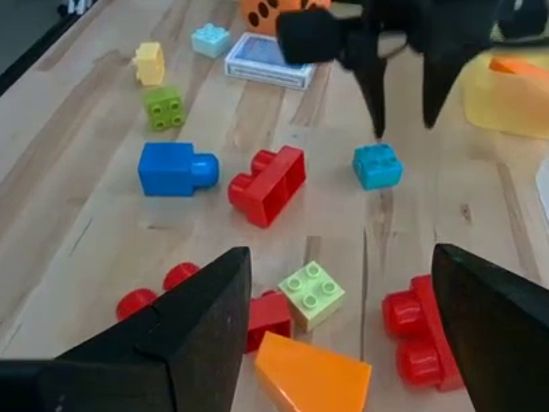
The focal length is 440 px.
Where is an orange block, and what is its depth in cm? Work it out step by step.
Position in the image: (315, 385)
Edge pixels: (259, 381), (365, 402)
Apparent size = √((365 − 259)² + (402 − 381)²) = 108 px
True size ≈ 5.8 cm
Depth = focal length × true size ÷ apparent size = 440 × 5.8 ÷ 108 = 23.6 cm
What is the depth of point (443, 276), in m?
0.099
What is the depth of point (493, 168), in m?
0.401
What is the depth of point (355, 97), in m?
0.464
